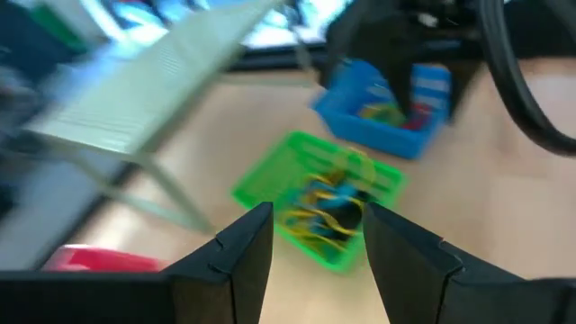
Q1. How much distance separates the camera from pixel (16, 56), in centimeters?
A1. It's roughly 331.8 centimeters from the lens.

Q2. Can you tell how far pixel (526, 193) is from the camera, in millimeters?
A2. That's 280 millimeters.

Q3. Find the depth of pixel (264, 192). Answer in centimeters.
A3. It's roughly 35.5 centimeters from the lens.

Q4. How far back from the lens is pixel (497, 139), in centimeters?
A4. Roughly 33.1 centimeters.

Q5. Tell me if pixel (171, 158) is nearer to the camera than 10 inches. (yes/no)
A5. No.

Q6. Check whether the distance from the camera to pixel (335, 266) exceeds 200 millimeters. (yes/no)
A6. Yes.

